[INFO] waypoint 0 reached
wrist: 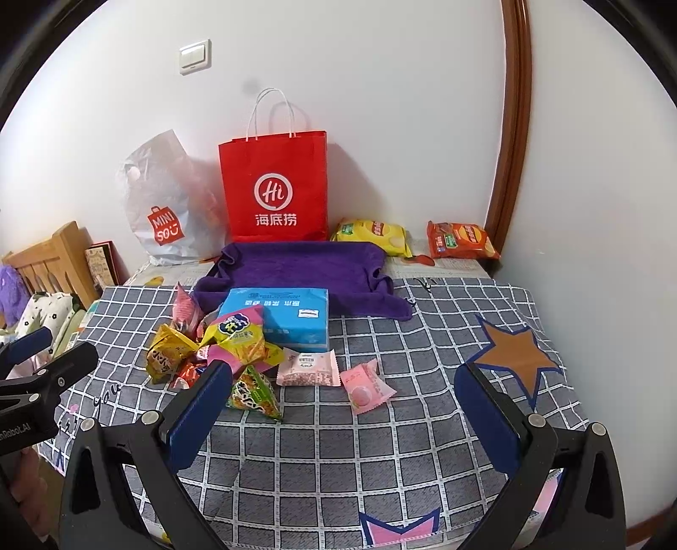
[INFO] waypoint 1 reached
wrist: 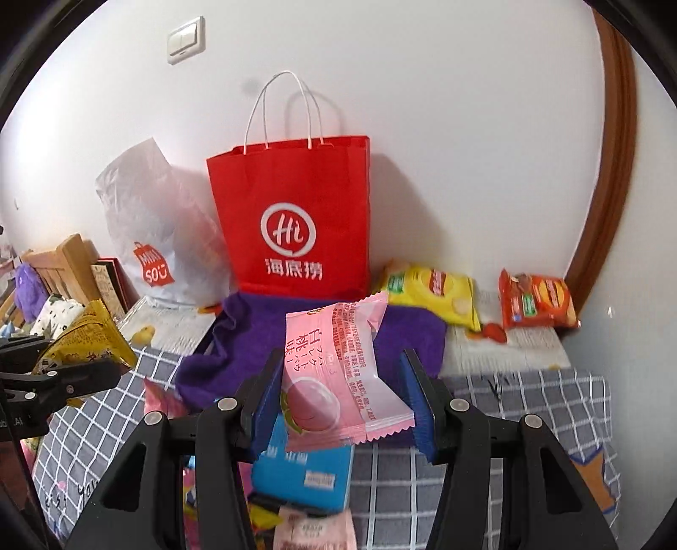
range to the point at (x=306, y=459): 19.2 centimetres
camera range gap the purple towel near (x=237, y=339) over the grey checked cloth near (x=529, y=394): 10.5 centimetres
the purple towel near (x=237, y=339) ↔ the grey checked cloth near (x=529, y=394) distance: 44.9 centimetres
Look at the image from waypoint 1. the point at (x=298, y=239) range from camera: 36.3 centimetres
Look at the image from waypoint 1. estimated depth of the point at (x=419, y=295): 41.1 centimetres
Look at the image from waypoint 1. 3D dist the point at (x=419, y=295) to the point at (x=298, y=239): 20.9 centimetres
